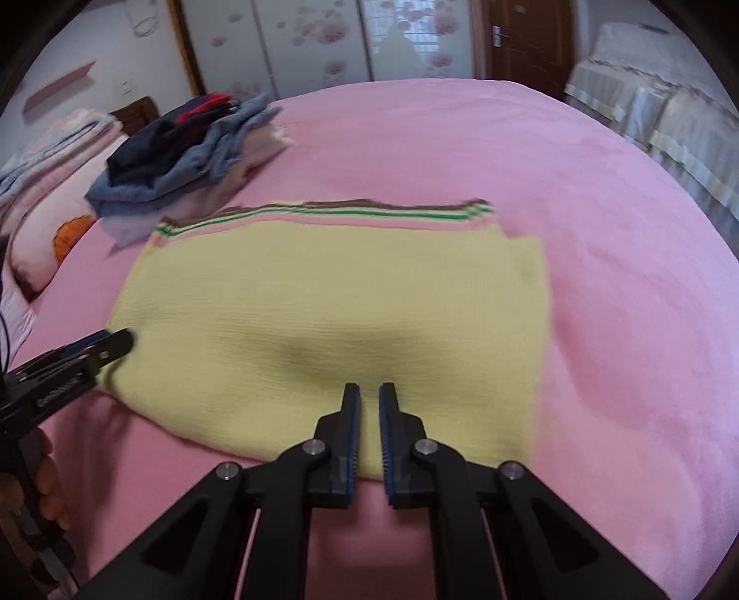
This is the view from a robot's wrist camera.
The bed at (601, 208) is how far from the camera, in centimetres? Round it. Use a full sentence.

The z-distance from the camera to the bed at (601, 208) is 19 cm.

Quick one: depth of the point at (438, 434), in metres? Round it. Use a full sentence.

From the lens, the point at (438, 434) is about 0.11 m away.

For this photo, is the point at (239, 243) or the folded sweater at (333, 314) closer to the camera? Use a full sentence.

Of the folded sweater at (333, 314) and the point at (239, 243), the one nearer the lens is the folded sweater at (333, 314).

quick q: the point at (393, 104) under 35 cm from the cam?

No

